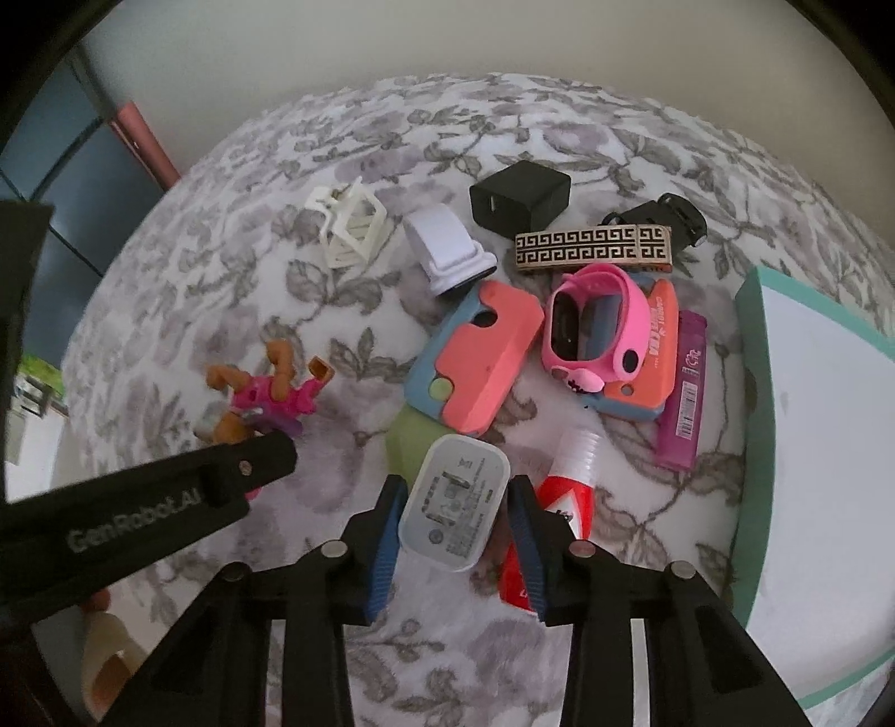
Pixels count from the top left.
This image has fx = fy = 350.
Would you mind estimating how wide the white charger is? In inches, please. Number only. 1.0
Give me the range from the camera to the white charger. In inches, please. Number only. 3.9
